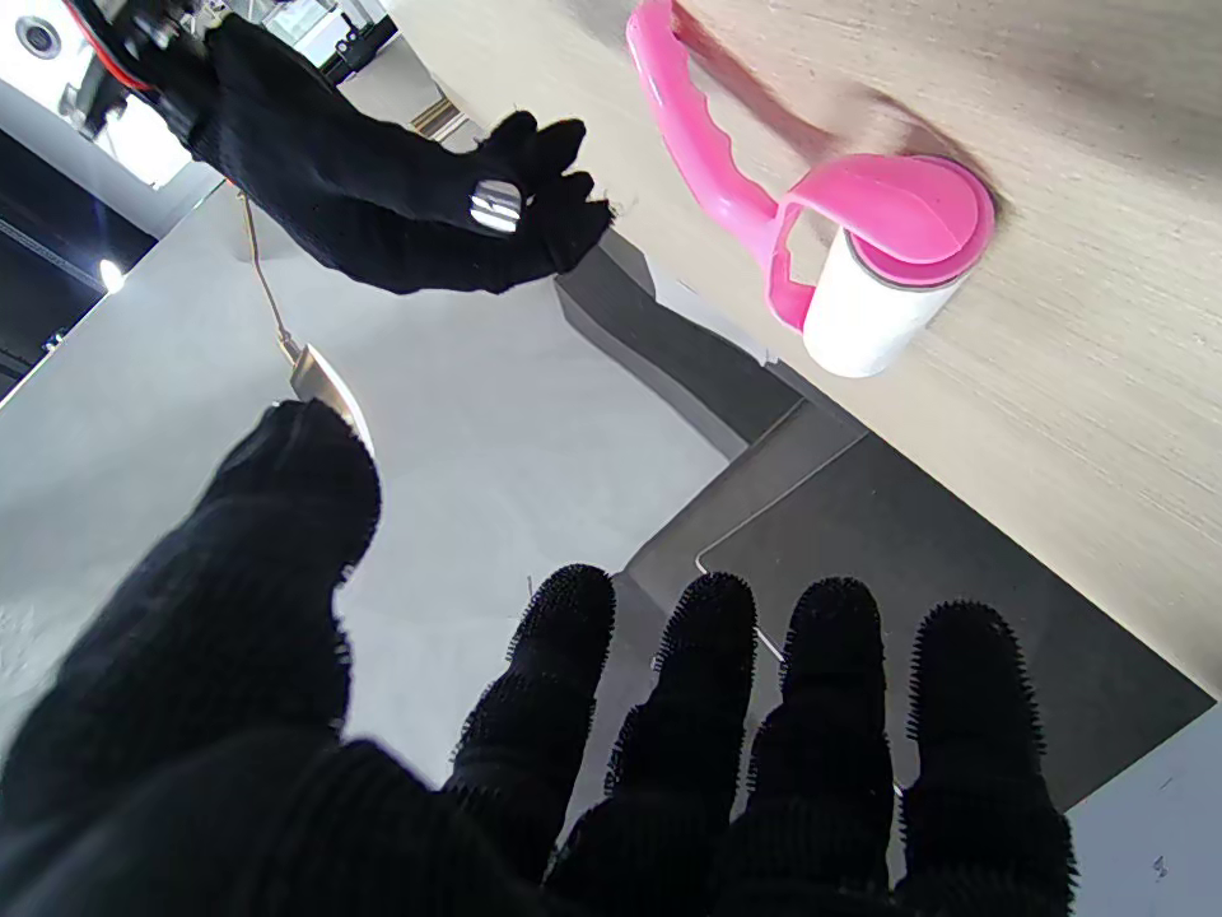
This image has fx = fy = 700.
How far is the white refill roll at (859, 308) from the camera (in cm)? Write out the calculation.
Real span ≈ 3.8 cm
Edge pixels: (815, 293), (918, 330)
Span in pixels = √((918 − 815)² + (330 − 293)²) = 109 px
Depth = focal length × real span ÷ span in pixels = 700 × 3.8 ÷ 109 = 24.4 cm
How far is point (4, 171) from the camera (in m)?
4.89
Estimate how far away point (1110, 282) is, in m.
0.19
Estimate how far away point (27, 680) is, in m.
0.76
